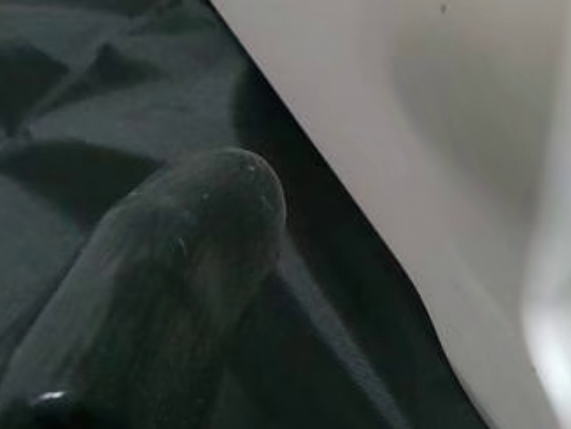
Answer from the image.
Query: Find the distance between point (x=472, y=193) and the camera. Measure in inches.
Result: 4.5 inches
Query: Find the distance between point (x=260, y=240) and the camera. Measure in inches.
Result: 3.7 inches
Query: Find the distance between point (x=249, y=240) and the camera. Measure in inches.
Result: 3.6 inches
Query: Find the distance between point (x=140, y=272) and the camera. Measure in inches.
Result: 2.7 inches
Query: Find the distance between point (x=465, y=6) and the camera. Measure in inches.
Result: 3.5 inches
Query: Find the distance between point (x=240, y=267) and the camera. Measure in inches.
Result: 3.5 inches
